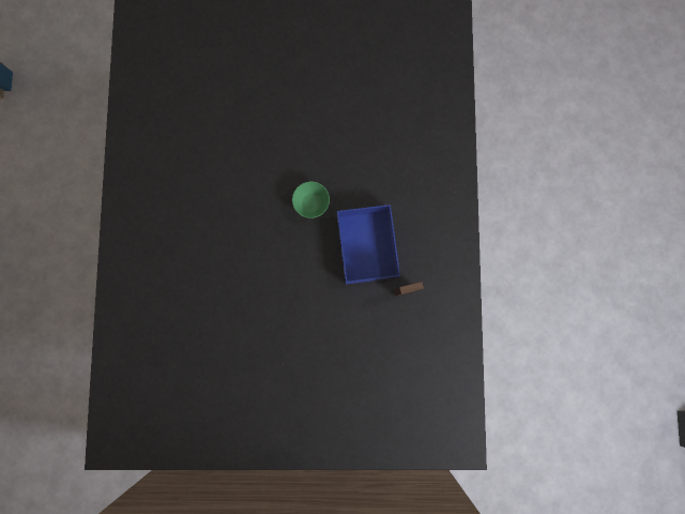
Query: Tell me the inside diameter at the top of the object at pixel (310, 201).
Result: Around 3.1 inches
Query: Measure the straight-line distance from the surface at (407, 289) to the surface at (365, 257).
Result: Around 6.0 inches
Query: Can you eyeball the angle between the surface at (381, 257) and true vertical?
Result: Around 90°
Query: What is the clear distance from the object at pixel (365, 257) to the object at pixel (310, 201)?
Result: Around 0.9 inches
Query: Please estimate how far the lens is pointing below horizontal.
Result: Around 83°
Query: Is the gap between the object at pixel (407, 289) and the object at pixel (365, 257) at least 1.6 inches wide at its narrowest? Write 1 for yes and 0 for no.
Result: 0
